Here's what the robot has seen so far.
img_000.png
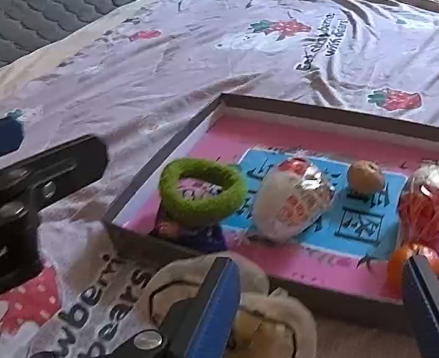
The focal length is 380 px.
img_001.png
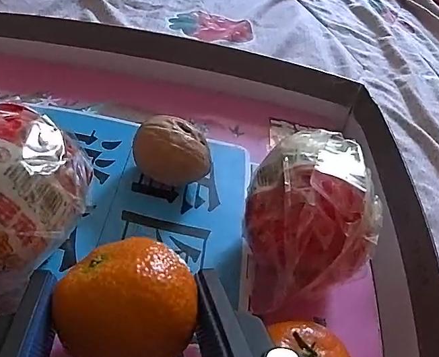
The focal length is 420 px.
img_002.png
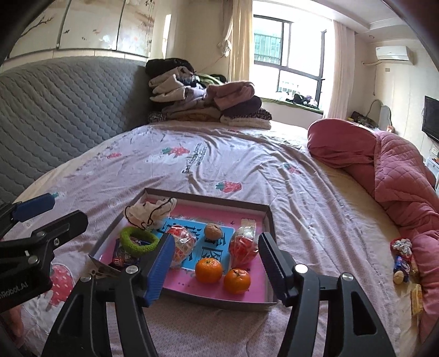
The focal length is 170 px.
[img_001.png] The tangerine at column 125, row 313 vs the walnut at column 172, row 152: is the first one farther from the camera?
nope

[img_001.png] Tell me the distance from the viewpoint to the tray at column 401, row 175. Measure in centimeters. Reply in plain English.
The camera is 18.9 cm from the tray at column 401, row 175.

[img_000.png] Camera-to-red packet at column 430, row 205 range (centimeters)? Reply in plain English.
I'd say 24.7 cm.

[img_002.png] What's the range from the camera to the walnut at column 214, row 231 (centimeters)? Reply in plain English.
About 29.5 cm from the camera.

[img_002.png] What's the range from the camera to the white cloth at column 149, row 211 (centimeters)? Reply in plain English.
26.7 cm from the camera.

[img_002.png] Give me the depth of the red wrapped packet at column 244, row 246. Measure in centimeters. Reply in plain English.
I'd say 24.3 cm.

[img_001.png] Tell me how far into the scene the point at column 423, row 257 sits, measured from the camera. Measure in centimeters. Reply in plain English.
About 15.6 cm from the camera.

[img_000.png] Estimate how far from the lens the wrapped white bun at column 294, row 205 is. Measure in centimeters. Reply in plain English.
Somewhere near 27.3 cm.

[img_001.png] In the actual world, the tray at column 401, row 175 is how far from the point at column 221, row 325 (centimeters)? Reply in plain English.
The distance is about 13.7 cm.

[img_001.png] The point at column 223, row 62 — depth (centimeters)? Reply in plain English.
24.7 cm, roughly.

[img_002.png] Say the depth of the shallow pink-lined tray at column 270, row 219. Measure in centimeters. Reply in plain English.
About 33.3 cm from the camera.

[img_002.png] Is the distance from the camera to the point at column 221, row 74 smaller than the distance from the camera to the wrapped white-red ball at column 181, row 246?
nope

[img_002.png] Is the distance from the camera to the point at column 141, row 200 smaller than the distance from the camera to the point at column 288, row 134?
yep

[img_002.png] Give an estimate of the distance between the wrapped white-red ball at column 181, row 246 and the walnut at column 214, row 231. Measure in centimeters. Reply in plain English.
I'd say 7.7 cm.

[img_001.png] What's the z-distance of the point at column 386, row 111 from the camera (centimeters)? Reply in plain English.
29.9 cm.

